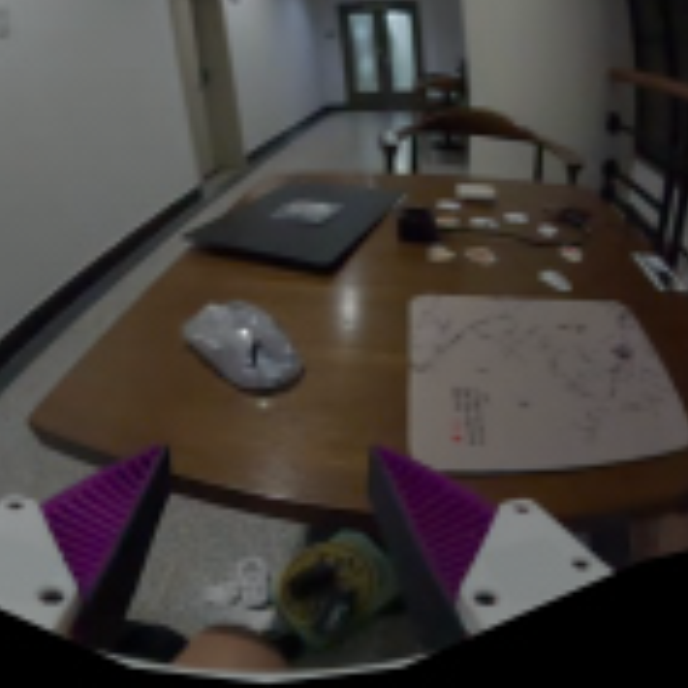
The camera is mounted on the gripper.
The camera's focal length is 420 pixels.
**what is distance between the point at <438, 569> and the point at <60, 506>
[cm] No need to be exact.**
10 cm

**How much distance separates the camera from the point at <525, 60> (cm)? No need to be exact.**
123 cm

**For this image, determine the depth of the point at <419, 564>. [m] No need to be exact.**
0.09 m

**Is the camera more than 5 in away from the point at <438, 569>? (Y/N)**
N

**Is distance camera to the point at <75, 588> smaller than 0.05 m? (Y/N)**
N

